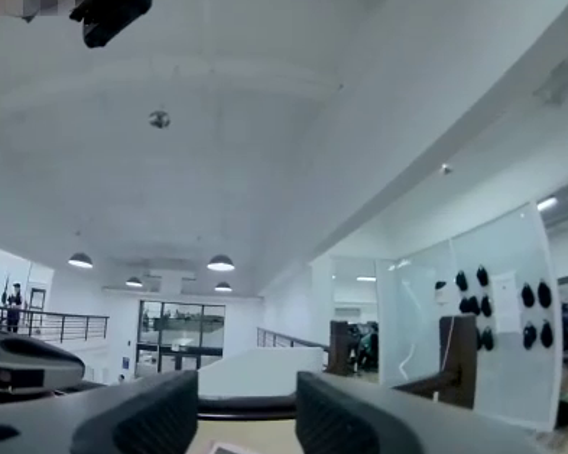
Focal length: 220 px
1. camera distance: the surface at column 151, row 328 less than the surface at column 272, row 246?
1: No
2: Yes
1
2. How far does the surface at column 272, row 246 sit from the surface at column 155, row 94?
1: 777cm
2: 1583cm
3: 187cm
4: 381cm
4
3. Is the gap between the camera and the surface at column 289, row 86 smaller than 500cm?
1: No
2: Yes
2
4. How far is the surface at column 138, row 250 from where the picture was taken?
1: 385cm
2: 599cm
2
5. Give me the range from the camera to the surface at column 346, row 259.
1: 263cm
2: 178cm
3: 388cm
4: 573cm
3
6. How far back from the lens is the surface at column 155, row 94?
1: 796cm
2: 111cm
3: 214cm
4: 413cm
3
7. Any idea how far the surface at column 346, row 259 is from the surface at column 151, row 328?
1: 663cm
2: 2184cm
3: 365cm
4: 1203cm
1
